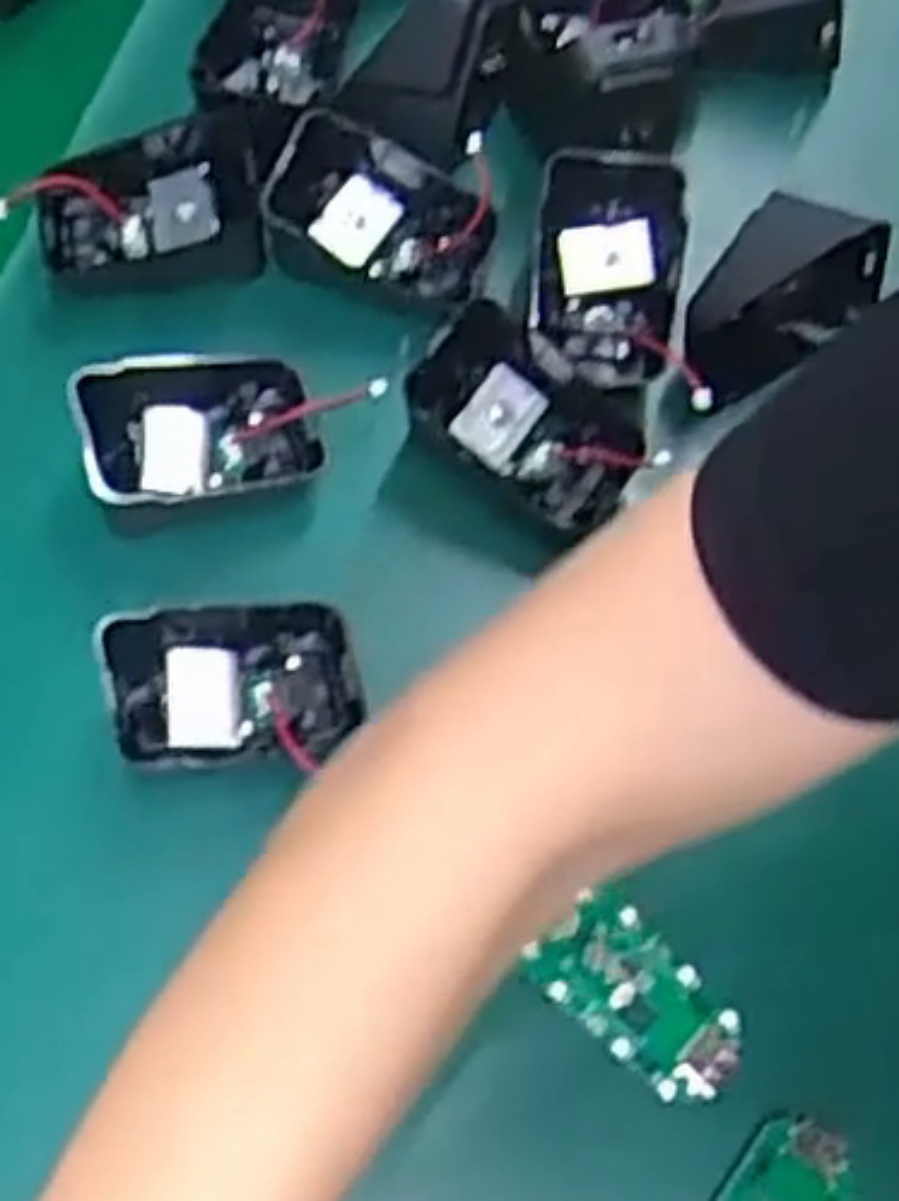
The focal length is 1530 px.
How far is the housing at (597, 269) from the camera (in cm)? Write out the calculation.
Opposite edges: (633, 152), (597, 387)
True size ≈ 7.2 cm
Size in the image = sqrt((633 - 597)^2 + (387 - 152)^2) = 238 px
Distance = focal length * true size / size in the image = 1530 * 7.2 / 238 = 46.3 cm
